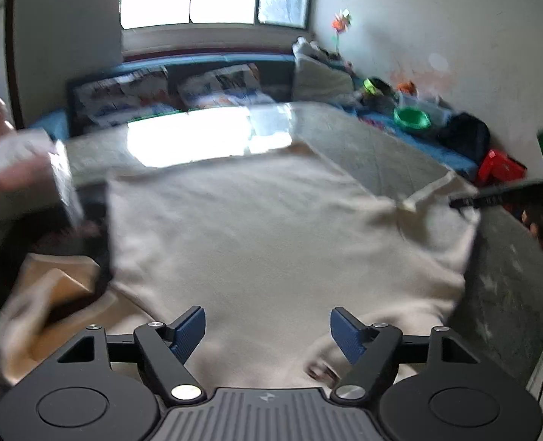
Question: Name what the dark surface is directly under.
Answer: The pale, long-sleeved garment.

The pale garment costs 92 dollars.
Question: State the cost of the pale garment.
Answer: The pale garment costs 92 dollars.

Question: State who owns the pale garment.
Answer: Can't tell from the photo.

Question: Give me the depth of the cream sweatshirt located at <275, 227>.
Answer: about 25.8 centimeters

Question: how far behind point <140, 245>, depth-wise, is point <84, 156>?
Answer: about 16.5 centimeters

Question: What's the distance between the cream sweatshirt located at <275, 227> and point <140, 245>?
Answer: about 12.2 centimeters

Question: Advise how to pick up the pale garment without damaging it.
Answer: Pinch the fabric gently, without yanking.

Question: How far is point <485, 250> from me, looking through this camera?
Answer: about 26.7 centimeters

